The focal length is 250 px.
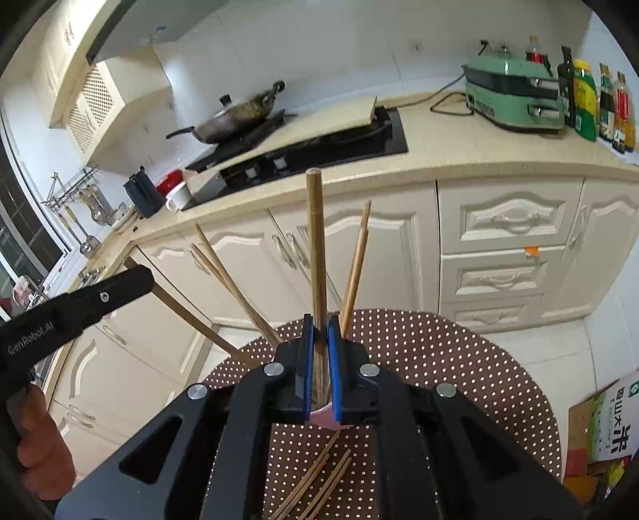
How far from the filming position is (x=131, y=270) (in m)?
0.12

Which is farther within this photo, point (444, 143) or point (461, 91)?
point (461, 91)

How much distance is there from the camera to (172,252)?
889mm

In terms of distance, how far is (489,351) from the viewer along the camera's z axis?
241mm

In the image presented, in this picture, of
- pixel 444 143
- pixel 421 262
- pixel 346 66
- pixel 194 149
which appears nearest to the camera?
pixel 444 143

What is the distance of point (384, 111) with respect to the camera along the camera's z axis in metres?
0.62

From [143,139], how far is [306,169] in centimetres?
133.1

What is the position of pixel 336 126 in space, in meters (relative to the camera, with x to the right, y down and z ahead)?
(0.042, -0.322, 0.530)

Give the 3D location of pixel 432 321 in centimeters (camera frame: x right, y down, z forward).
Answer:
(15.6, 8.3, 30.7)

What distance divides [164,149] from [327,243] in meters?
1.27

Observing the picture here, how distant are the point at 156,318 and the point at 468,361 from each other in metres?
1.28

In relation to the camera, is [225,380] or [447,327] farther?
[225,380]

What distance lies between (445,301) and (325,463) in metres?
0.65

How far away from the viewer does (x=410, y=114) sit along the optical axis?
2.218 feet

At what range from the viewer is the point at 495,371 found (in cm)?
22.0

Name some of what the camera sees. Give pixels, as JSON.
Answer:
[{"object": "cardboard box", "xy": [599, 424]}, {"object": "cup", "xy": [320, 418]}]

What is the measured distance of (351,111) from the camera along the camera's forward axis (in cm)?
60.0

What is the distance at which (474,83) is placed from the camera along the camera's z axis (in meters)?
0.47
